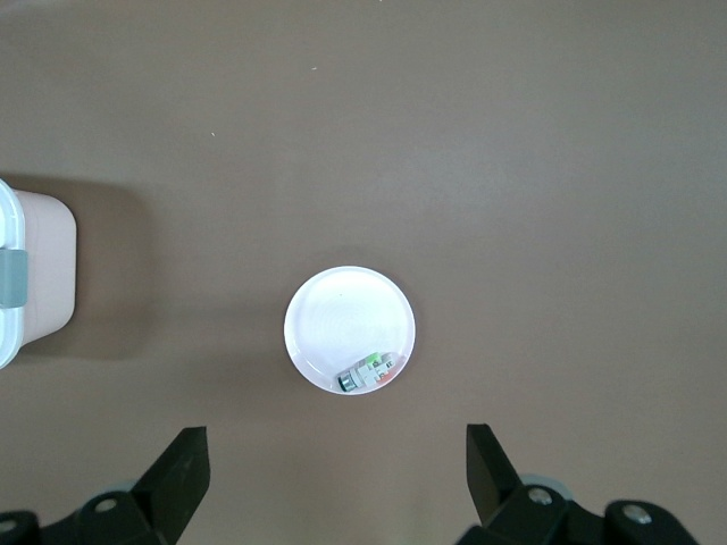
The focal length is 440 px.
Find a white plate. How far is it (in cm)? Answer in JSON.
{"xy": [349, 312], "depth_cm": 62.9}
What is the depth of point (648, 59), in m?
0.591
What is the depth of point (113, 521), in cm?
9.8
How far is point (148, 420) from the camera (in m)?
0.652
